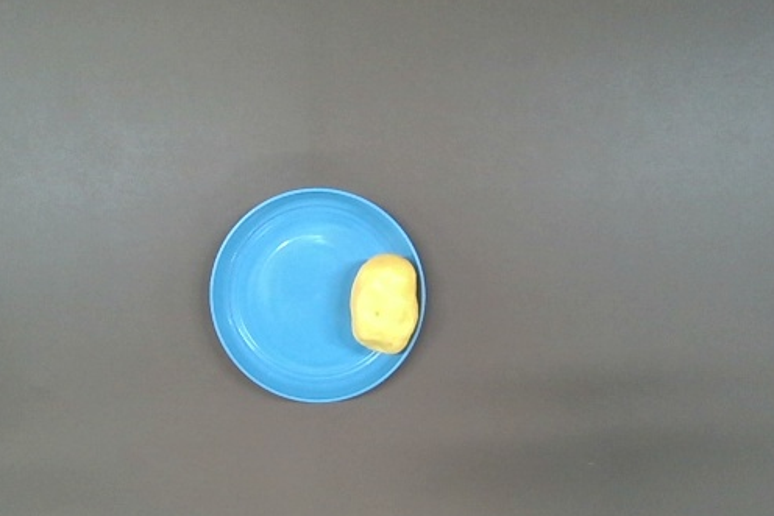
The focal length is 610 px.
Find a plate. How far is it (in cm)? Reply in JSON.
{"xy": [292, 256], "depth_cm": 57.3}
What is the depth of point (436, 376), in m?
0.593
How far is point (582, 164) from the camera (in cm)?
56.1
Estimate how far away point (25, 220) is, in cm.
57.4
